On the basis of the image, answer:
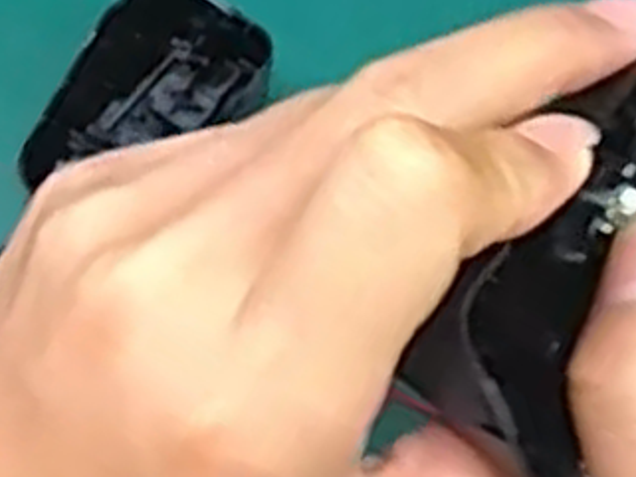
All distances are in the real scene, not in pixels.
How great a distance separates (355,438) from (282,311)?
24mm

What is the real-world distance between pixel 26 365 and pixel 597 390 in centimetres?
8.8

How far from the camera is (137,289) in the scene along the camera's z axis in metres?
0.20

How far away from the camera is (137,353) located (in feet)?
0.66

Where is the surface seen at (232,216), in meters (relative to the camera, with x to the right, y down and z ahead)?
(-0.012, -0.003, 0.206)

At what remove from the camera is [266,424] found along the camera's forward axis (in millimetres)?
193

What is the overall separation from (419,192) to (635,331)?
2.35 inches

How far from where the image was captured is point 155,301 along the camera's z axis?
0.20 metres

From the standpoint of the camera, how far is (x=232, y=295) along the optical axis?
0.20 m

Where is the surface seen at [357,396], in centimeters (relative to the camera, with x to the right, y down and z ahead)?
(0.5, 2.1, 19.7)

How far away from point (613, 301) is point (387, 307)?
5.8 cm

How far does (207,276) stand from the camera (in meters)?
0.20

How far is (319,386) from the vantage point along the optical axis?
19.2cm

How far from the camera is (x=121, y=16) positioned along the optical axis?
38.1 cm

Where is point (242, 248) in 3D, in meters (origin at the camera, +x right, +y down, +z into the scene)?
(-0.011, 0.001, 0.202)

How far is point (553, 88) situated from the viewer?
22.9cm
